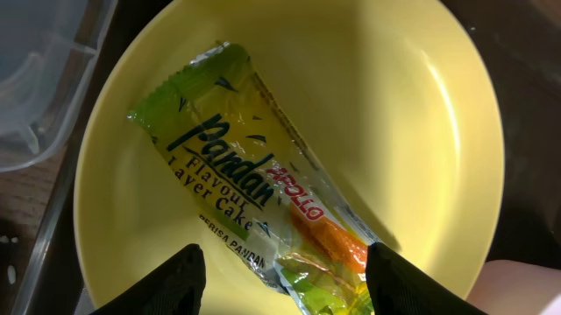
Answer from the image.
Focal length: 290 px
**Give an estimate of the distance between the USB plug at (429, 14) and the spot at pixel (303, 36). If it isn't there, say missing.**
missing

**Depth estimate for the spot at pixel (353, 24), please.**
about 122mm

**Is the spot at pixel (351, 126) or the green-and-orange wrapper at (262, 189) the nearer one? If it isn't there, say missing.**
the green-and-orange wrapper at (262, 189)

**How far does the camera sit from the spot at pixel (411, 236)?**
about 153mm

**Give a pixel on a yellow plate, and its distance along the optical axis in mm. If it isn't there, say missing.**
(421, 131), 144mm

